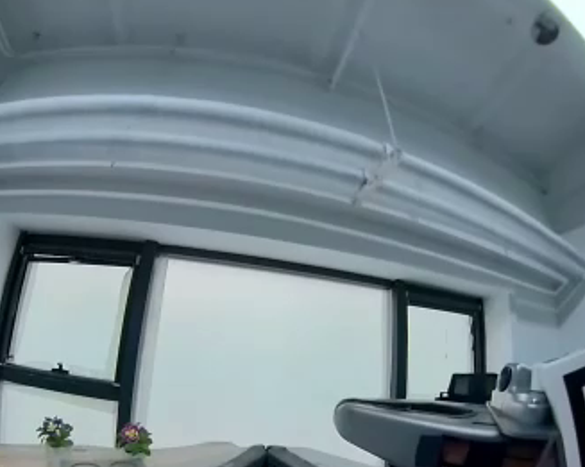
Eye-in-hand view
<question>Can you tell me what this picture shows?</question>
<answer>It is a tilted, wide-angle view of a room with white pipes running along the upper wall, dark-framed windows, two small flowering plants and some grey and white equipment on the right.</answer>
<question>The surface at (410, 126) and the plants at (58, 430): which is further from the camera? Format: JSON</question>
<answer>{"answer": "surface at (410, 126)"}</answer>
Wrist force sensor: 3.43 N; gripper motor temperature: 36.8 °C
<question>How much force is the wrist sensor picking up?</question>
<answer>3.43 N</answer>
<question>Is the surface at (263, 185) nearer the camera than the surface at (449, 371) is? Format: JSON</question>
<answer>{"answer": true}</answer>
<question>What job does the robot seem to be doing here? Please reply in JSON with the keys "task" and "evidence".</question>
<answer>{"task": "unclear", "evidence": "The camera is looking up at the windows, pipes and ceiling, and nothing is seen being handled."}</answer>
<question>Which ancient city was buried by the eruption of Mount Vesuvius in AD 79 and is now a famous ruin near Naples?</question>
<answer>Pompeii was buried by that eruption.</answer>
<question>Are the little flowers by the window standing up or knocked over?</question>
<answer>They are standing upright.</answer>
